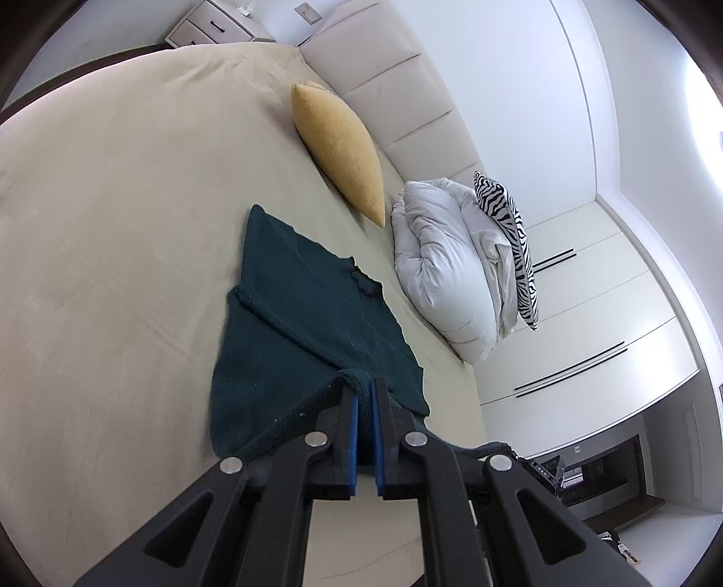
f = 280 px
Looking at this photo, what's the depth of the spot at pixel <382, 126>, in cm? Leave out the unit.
145.3
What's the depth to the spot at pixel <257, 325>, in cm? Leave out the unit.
27.3
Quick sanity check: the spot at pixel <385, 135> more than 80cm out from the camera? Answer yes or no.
Yes.
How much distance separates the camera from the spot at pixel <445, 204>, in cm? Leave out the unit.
84.2
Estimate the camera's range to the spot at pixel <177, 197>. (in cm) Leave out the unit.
22.3
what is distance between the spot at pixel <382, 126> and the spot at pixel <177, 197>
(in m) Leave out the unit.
1.650
